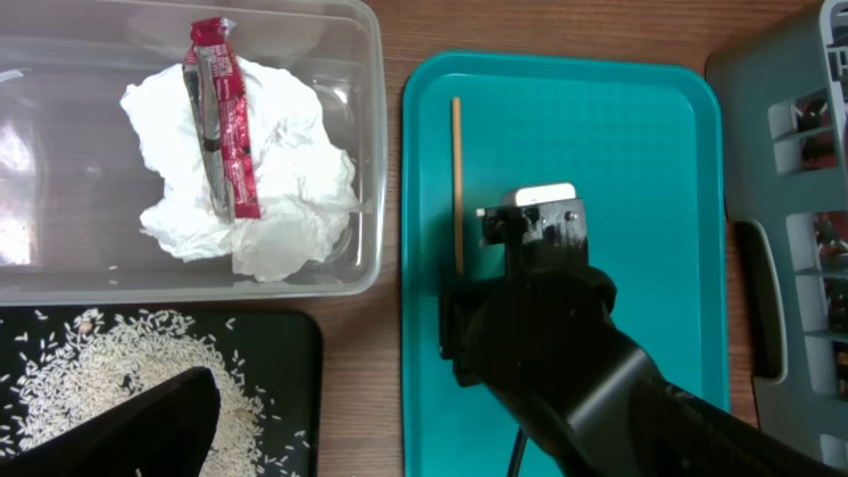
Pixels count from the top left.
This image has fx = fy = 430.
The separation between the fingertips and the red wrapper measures 25.4 centimetres.
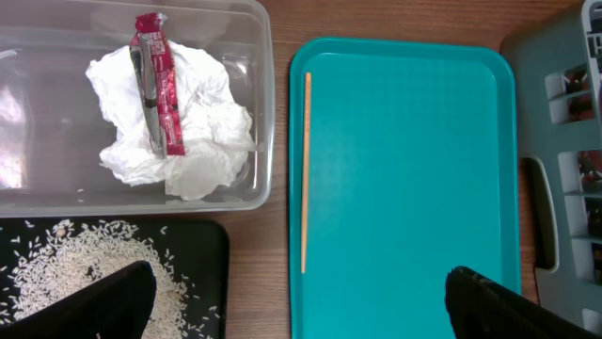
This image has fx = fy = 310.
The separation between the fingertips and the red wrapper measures 24.4 centimetres.
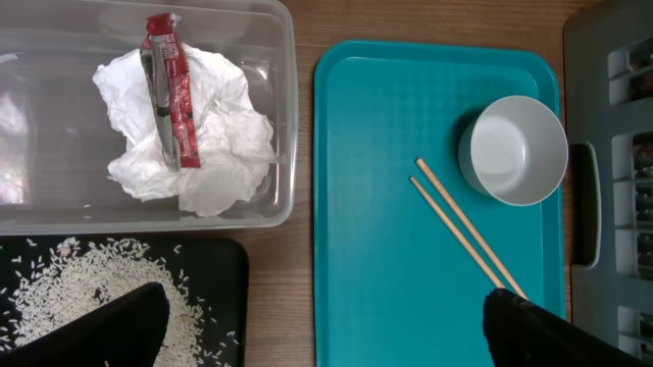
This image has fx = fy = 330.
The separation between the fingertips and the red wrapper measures 25.4 centimetres.
